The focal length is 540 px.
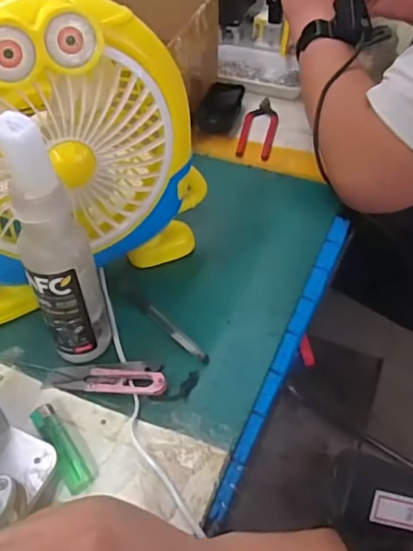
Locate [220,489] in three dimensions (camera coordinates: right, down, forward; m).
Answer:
(0.010, 0.154, 0.393)

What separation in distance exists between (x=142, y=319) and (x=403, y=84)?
342 millimetres

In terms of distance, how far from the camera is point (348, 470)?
0.283 meters

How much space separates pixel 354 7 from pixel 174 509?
579 mm

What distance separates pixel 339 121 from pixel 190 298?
248mm

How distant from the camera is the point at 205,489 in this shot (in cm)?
39.0

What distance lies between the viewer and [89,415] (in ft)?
1.455

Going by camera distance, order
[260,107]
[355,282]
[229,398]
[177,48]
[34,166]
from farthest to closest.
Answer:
[355,282] → [260,107] → [177,48] → [229,398] → [34,166]

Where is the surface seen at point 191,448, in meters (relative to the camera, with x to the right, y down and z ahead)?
(-0.012, 0.130, 0.411)

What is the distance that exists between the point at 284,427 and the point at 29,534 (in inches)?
38.86

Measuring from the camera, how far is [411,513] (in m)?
0.278

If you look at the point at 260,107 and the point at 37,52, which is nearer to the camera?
the point at 37,52

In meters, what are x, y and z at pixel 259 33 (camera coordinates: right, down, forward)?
(0.084, -0.390, 0.853)

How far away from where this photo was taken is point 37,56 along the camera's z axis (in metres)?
0.371

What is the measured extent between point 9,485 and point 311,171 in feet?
1.582

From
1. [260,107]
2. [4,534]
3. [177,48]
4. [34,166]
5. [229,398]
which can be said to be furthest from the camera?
[260,107]

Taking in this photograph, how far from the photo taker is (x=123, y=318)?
506mm

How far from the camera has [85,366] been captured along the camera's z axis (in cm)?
47.3

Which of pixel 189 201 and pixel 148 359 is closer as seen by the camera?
pixel 148 359

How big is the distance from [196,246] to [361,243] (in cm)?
37.4

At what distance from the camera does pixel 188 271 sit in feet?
1.822

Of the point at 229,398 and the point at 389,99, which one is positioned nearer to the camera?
the point at 229,398

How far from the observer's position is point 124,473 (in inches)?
15.90
